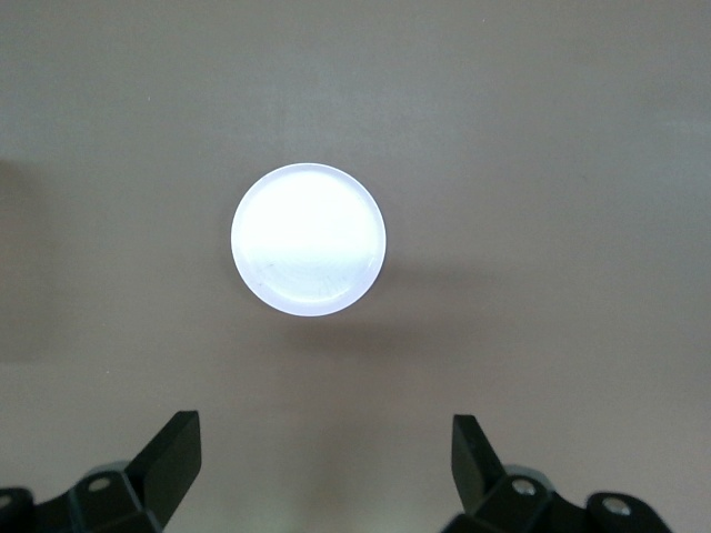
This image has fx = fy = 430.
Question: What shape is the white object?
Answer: Round, like a disc

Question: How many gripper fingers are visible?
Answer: There are two gripper fingers visible.

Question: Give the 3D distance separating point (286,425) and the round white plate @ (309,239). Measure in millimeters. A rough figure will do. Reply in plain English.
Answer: They're about 255 mm apart.

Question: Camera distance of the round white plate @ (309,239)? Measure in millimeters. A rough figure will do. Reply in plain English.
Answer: Estimated at 526 mm.

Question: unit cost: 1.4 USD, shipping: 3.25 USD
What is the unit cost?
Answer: The unit cost is 1.4 USD.

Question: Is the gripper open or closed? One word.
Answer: Open

